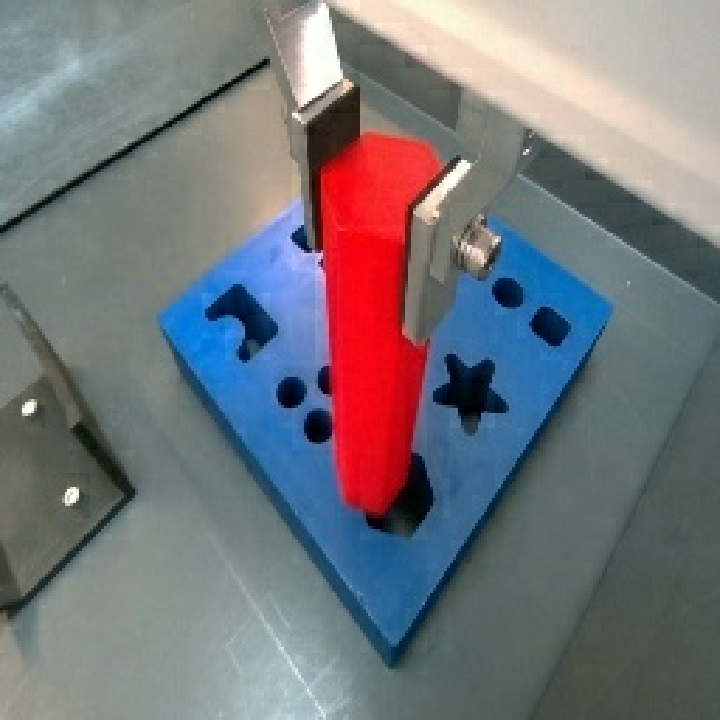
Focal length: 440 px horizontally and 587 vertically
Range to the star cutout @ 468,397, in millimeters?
306mm.
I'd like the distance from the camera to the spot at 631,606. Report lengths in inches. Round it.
9in.
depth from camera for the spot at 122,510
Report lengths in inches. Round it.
12in.
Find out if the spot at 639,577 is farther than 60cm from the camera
No.
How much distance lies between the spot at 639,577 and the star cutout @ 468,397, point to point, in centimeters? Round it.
12cm.
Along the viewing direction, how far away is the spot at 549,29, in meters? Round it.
0.07m.
